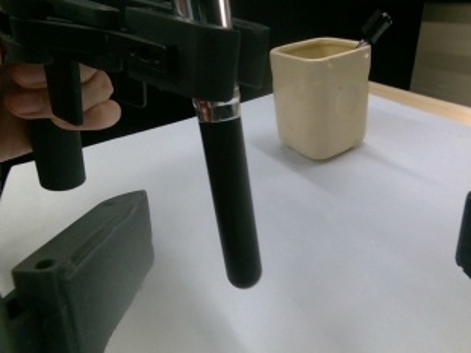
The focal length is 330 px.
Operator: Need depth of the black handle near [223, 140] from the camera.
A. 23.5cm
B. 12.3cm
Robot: B.
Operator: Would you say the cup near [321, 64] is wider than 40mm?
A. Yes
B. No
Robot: A.
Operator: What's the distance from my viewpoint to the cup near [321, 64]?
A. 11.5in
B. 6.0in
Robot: A.
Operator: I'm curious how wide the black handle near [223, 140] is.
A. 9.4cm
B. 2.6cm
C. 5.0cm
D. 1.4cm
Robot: D.
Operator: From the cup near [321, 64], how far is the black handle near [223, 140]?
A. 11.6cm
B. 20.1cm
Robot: B.
